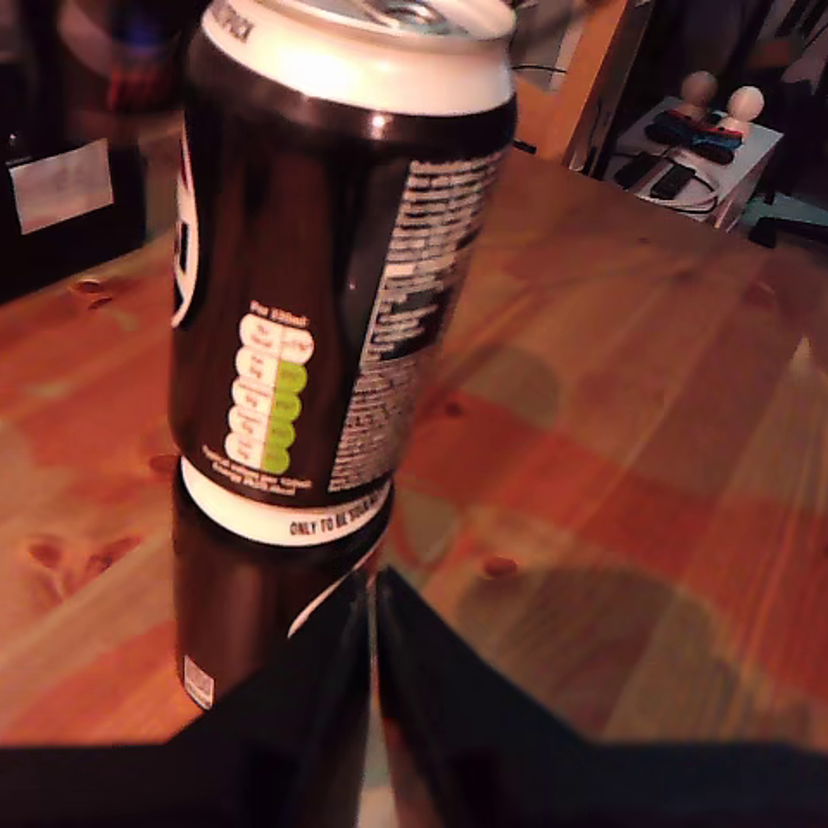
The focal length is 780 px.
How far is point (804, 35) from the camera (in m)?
2.593
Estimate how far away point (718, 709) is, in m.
0.304
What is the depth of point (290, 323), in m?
0.151
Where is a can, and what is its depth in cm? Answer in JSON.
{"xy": [351, 125], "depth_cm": 12.6}
